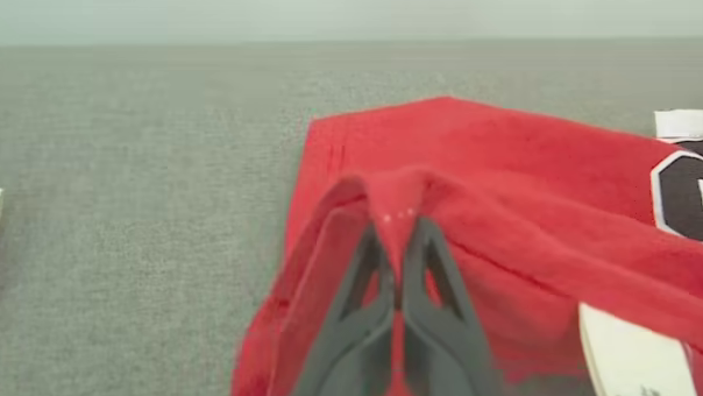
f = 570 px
[request] How much distance separates the camera from pixel (x=609, y=121)?
[reply] ~305 millimeters
[request] Quick one: pixel (x=37, y=382) nearer the lens than pixel (x=16, y=250)? Return a boolean.
[reply] true
[request] From where this photo was taken, how far away is pixel (x=480, y=158)?
[reply] ~219 millimeters
[request] Out of pixel (x=338, y=48) and pixel (x=241, y=292), which is closer in?
[reply] pixel (x=241, y=292)
